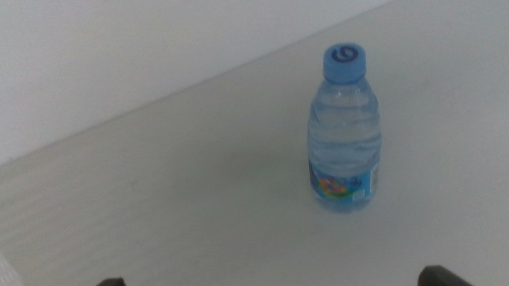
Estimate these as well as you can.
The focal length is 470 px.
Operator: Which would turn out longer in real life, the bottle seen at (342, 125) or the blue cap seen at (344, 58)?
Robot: bottle
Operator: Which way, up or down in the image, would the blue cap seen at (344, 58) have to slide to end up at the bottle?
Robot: down
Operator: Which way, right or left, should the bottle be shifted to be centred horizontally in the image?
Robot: left
